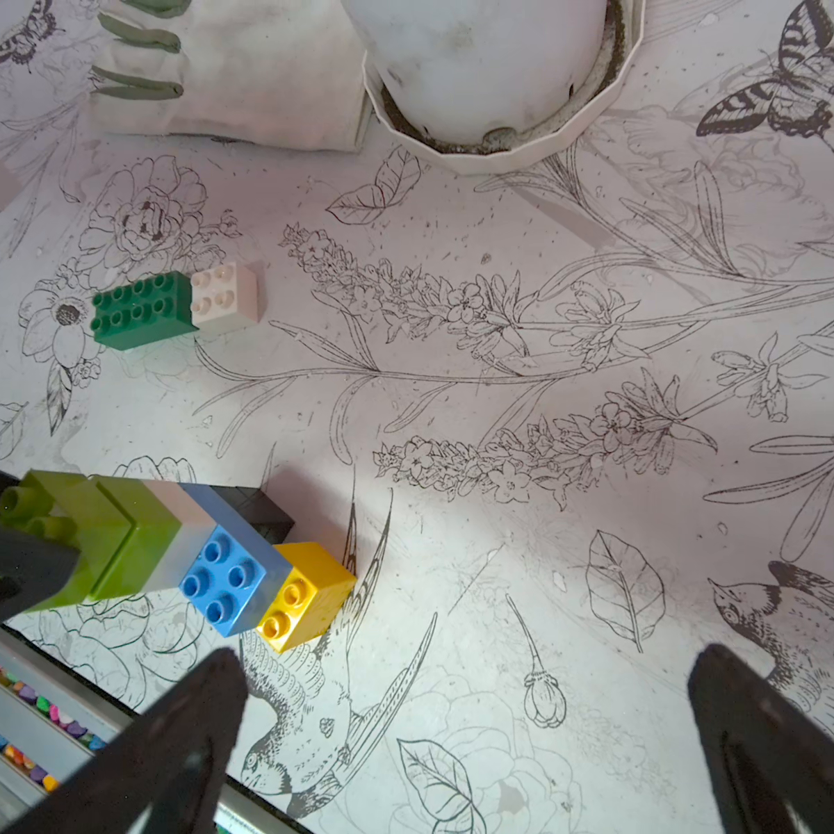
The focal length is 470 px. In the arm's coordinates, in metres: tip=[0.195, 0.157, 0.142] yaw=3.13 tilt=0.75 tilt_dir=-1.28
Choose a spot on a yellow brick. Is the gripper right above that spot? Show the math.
Yellow brick: pixel (317, 586)
Spot straight below the gripper: (544, 596)
Gap right in the image ≈ -0.098 m
Gap up in the image ≈ 0.004 m
Image right, in the arm's axes = (cos(yaw), sin(yaw)) = (cos(3.13), sin(3.13)) = (-1.000, 0.012)
Image up, in the arm's axes = (-sin(yaw), cos(yaw)) = (-0.012, -1.000)
Move = gap right · image right + gap up · image up = -0.098 · (-1.000, 0.012) + 0.004 · (-0.012, -1.000) = (0.098, -0.005) m
New position = tip + move = (0.195, 0.157) + (0.098, -0.005) = (0.293, 0.152) m
Length of the move = √(0.098² + (-0.005)²) = 0.098 m
Lined up (within 0.02 m)? 0.098 ≥ 0.02, so no
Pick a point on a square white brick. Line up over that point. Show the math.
Square white brick: pixel (224, 290)
Spot straight below the gripper: (544, 596)
Gap right in the image ≈ -0.180 m
Gap up in the image ≈ 0.155 m
Image right, in the arm's axes = (cos(yaw), sin(yaw)) = (cos(3.13), sin(3.13)) = (-1.000, 0.012)
Image up, in the arm's axes = (-sin(yaw), cos(yaw)) = (-0.012, -1.000)
Move = gap right · image right + gap up · image up = -0.180 · (-1.000, 0.012) + 0.155 · (-0.012, -1.000) = (0.178, -0.157) m
New position = tip + move = (0.195, 0.157) + (0.178, -0.157) = (0.373, 0.000) m
Length of the move = √(0.178² + (-0.157)²) = 0.237 m
Lined up already (within 0.02 m)? 0.237 ≥ 0.02, so no
